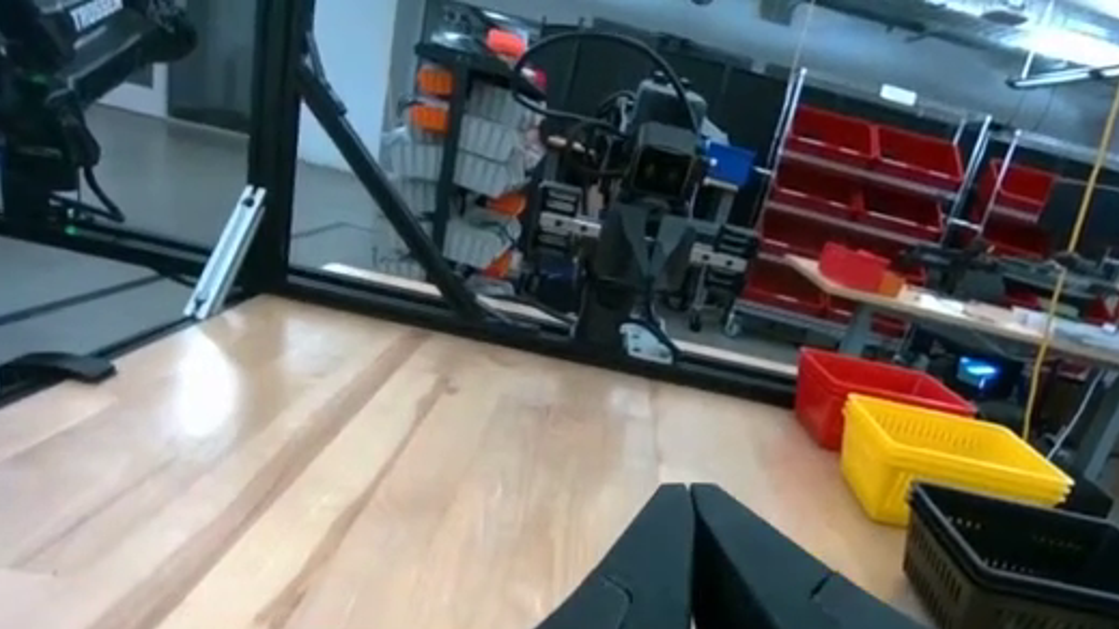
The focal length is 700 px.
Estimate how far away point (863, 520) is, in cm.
54.5
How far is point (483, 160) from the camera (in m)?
2.799
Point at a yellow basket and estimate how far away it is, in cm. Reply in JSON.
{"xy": [924, 455], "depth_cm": 51.1}
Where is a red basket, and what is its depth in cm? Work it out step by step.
Pixel: (827, 136)
Endpoints: (792, 126), (877, 149)
Size in the image = √((877 − 792)² + (149 − 126)²) = 88 px
True size ≈ 52.2 cm
Distance from the camera = focal length × true size / size in the image = 700 × 52.2 / 88 = 415.2 cm
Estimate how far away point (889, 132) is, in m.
4.136
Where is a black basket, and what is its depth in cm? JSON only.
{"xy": [990, 580], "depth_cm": 36.8}
